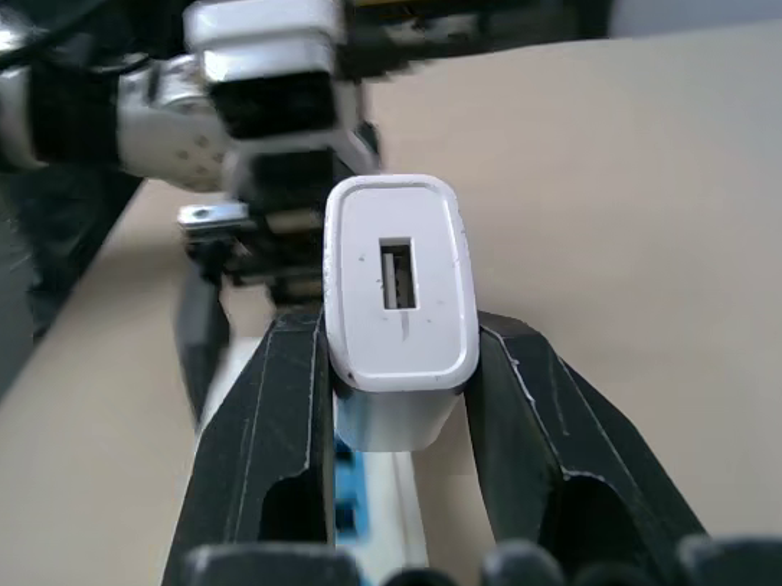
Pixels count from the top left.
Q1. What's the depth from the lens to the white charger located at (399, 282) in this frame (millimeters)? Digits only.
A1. 91

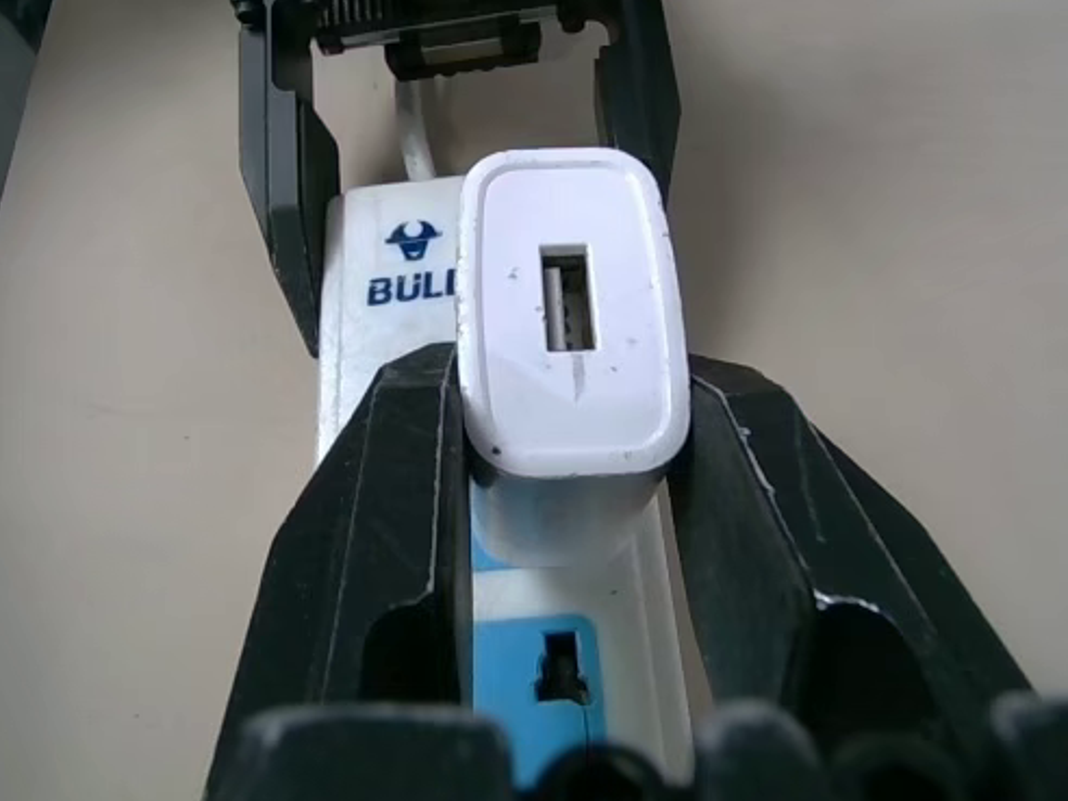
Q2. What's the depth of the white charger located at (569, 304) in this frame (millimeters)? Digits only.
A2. 93

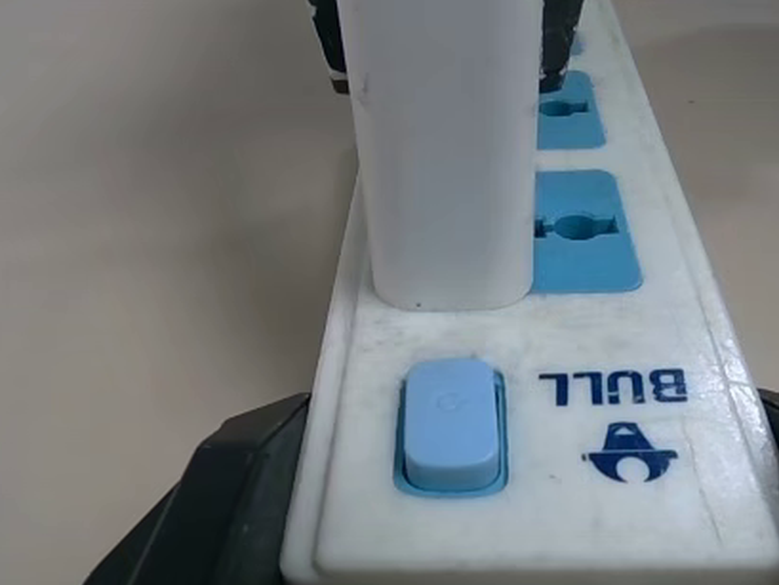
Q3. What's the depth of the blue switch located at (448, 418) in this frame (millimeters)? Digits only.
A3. 86

